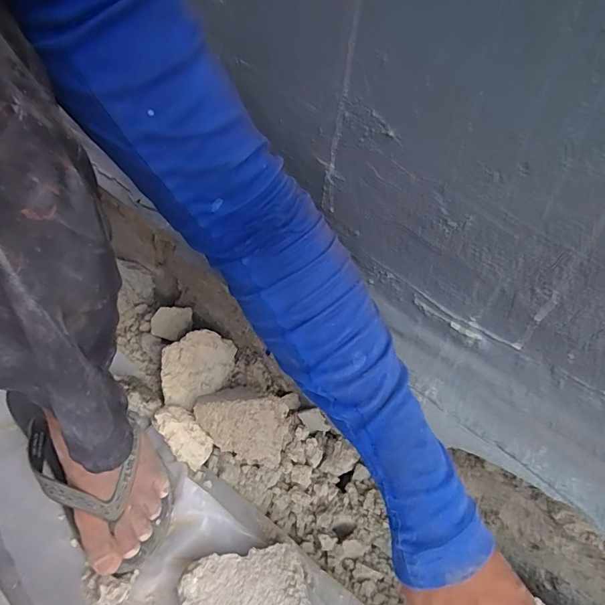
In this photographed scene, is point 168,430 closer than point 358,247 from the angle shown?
No

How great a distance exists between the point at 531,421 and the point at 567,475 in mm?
42

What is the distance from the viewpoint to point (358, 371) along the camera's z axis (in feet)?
0.865

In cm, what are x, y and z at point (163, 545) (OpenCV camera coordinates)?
(-14.0, 24.6, 42.3)

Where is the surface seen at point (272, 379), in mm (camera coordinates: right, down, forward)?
(-39, 100, 542)

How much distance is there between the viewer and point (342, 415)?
0.903ft

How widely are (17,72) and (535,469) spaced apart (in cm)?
37.6

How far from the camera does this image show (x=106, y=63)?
17.9cm

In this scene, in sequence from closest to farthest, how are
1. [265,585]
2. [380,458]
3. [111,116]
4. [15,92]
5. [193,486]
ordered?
1. [15,92]
2. [111,116]
3. [380,458]
4. [265,585]
5. [193,486]

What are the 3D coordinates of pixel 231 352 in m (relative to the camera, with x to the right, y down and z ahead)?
(-0.089, 0.062, 0.523)

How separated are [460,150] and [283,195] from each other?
104 millimetres

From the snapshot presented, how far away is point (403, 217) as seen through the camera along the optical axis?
272 mm

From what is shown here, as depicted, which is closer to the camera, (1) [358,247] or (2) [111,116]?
(2) [111,116]

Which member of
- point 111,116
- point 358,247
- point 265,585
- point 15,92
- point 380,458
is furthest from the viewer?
point 265,585

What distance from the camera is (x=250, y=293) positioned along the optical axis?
0.920 ft

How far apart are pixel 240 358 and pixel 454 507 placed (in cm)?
35.2

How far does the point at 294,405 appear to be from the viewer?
1.750ft

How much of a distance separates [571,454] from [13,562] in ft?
1.567

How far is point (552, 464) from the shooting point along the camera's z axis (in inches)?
11.83

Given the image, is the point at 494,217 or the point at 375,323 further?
the point at 375,323

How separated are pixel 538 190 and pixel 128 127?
0.668 feet

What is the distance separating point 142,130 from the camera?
20.0 cm

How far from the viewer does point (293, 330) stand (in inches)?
10.73
